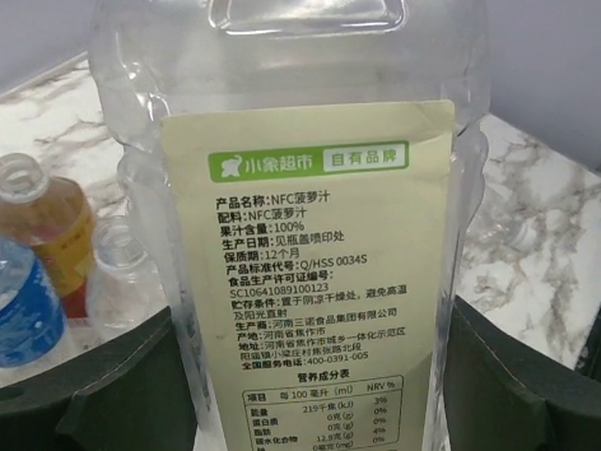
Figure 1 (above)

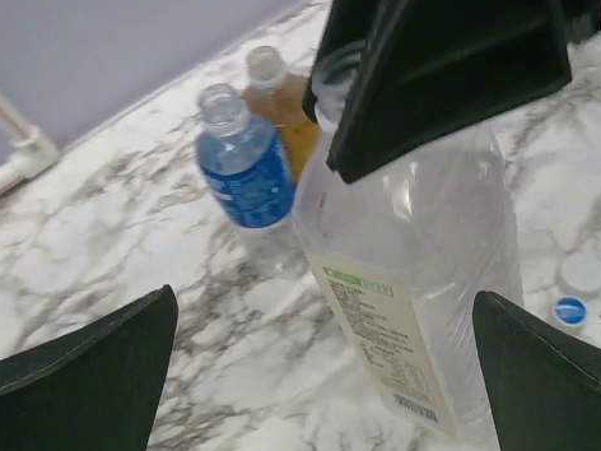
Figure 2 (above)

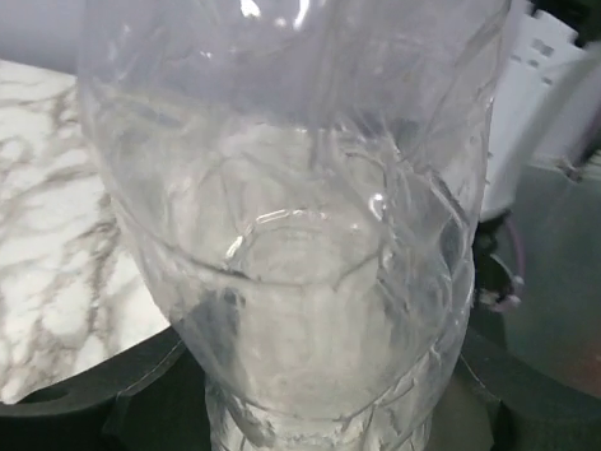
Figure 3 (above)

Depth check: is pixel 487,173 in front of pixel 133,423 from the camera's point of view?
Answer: No
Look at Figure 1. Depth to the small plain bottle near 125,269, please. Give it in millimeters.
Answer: Around 298 mm
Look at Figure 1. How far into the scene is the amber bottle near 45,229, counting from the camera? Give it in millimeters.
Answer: Around 361 mm
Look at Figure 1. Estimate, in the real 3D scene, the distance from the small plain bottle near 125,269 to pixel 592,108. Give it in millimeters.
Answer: Around 666 mm
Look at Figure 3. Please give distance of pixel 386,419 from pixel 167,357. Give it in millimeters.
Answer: Around 44 mm
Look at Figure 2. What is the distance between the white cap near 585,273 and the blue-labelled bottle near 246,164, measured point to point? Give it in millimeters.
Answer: Around 306 mm
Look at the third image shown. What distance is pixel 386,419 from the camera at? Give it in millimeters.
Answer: Around 74 mm
